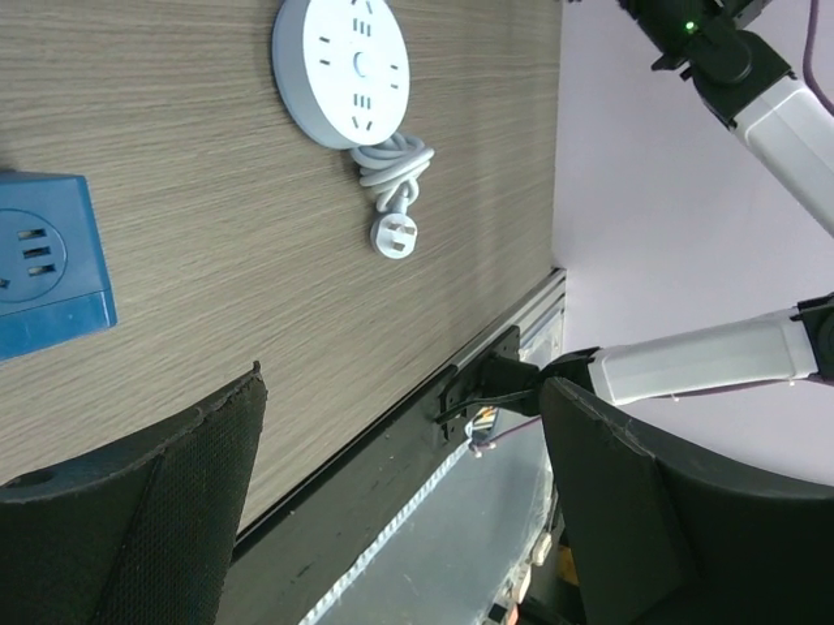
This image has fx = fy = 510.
Query: Check: the plug at (395,228) lies to the left of the end effector?
(A) Yes
(B) No
Result: A
Query: Is the gripper going to be short of the plug at (395,228) even after moving 9.4 centimetres in the direction it points?
(A) No
(B) Yes
Result: B
Query: What lateral offset do the fingertips have to make up to be aligned with the blue cube socket at (56,293)?
(A) 12.7 centimetres to the left
(B) 12.7 centimetres to the right
Result: A
Query: find the forward offset of the blue cube socket at (56,293) from the fingertips along the gripper's axis
(A) 4.3 centimetres
(B) 7.6 centimetres
Result: A
